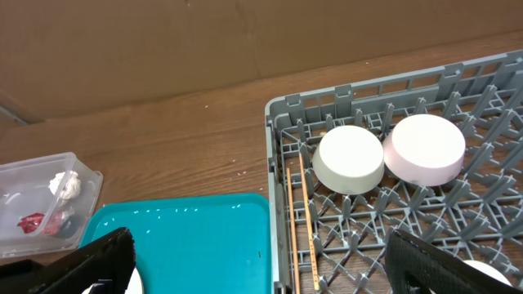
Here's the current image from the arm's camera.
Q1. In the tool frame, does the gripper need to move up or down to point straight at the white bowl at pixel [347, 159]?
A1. Down.

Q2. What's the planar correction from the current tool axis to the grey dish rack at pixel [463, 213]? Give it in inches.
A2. 12.2 in right and 7.4 in down.

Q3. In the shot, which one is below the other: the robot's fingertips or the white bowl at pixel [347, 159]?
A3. The robot's fingertips.

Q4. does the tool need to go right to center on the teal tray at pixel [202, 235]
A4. Nope.

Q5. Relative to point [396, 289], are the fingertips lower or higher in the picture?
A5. Higher.

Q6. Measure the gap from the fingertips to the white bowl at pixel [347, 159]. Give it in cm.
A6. About 34.5 cm.

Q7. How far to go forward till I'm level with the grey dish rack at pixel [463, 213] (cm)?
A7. About 25.0 cm.

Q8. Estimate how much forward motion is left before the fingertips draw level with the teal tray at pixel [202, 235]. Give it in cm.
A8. About 31.5 cm.

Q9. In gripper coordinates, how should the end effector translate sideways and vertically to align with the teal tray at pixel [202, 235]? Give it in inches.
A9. 4.4 in left and 11.6 in down.

